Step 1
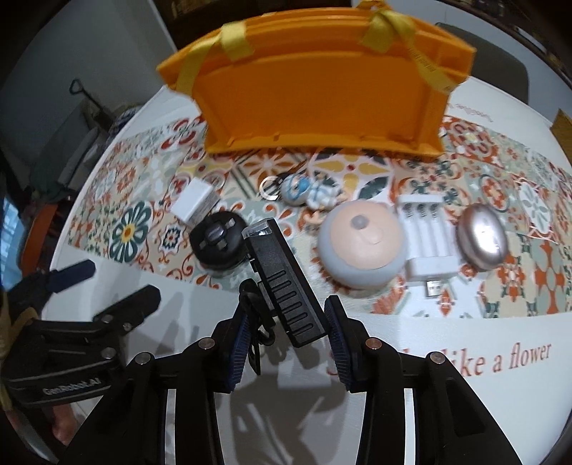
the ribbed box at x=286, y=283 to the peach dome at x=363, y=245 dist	69 mm
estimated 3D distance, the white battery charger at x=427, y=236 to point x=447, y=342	93 mm
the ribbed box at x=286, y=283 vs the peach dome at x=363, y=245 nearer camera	The ribbed box
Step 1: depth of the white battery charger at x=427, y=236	165 mm
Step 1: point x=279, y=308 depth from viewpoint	101 mm
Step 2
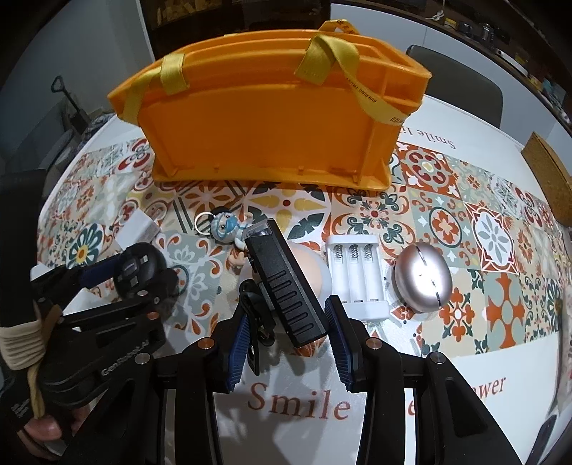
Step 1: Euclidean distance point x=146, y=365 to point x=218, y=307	127 mm
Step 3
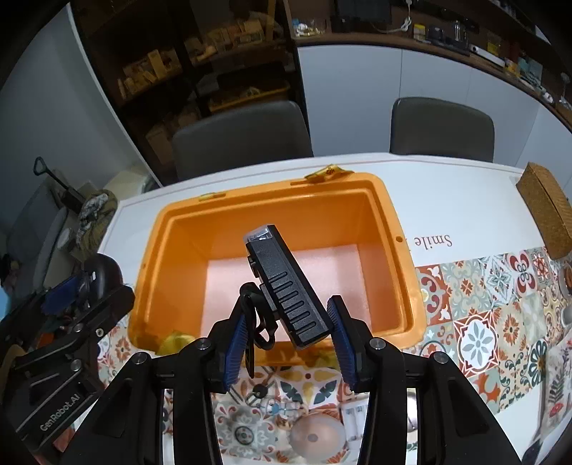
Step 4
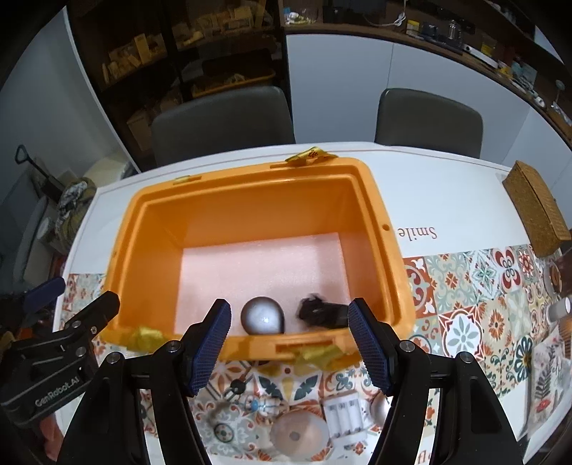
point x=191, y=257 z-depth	338 mm
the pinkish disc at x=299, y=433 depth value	190 mm
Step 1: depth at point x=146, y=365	57 mm
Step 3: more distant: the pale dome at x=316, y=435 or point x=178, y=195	Point x=178, y=195
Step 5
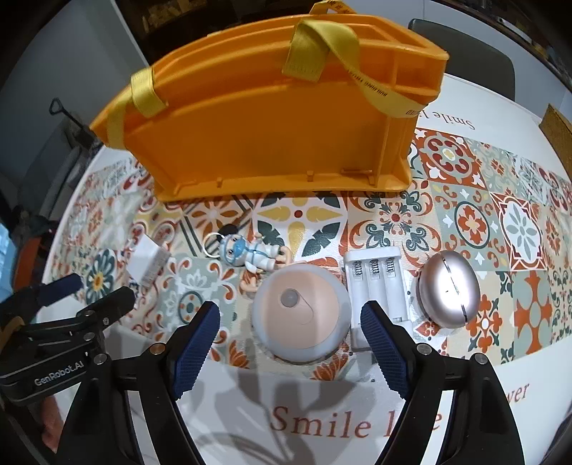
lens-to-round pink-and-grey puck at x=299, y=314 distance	138 mm
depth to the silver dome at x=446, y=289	130 mm
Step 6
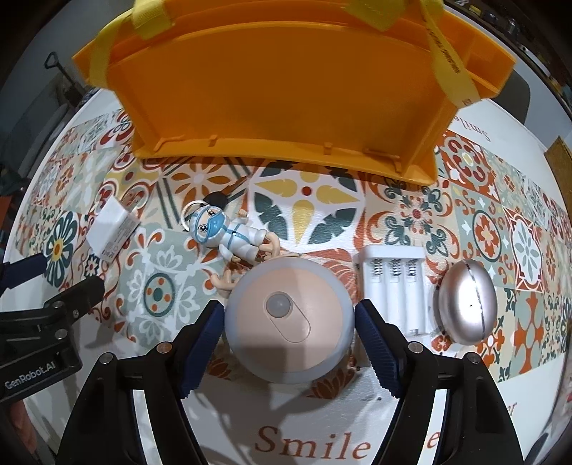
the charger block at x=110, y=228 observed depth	133 mm
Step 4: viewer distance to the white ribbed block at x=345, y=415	216 mm
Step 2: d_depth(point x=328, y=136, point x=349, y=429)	53 mm
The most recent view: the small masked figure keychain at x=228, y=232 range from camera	127 mm
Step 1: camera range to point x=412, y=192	191 mm
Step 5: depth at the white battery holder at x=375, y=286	162 mm
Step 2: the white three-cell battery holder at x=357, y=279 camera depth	179 mm
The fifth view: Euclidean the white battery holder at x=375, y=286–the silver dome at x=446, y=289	57 mm
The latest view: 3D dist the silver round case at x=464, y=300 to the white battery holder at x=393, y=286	54 mm
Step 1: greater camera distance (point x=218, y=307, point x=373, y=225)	Point x=218, y=307
